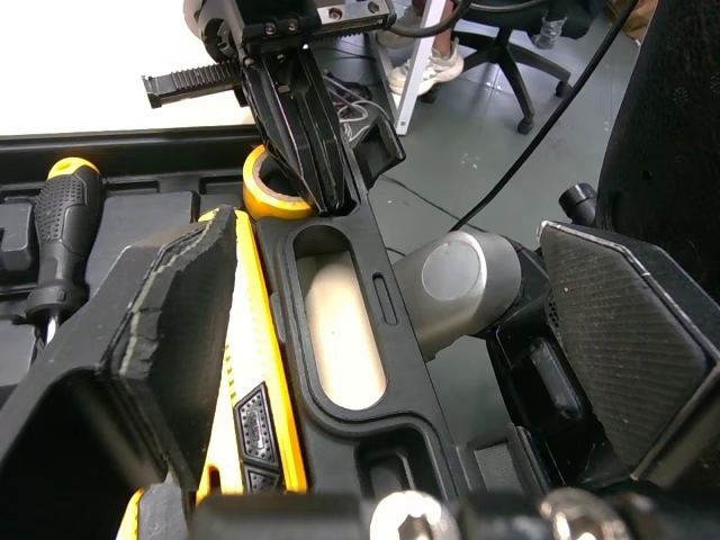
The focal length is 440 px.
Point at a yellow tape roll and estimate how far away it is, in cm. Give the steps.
Pixel: (263, 203)
Edge pixels: (244, 164), (286, 218)
Apparent size = √((286 - 244)² + (218 - 164)²) = 68 px
True size ≈ 3.6 cm
Depth = focal length · true size / apparent size = 440 · 3.6 / 68 = 23.3 cm
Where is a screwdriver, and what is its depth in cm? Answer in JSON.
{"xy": [69, 205], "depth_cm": 20.7}
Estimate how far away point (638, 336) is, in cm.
7.0
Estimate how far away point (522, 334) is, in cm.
32.5
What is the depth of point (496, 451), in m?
0.146
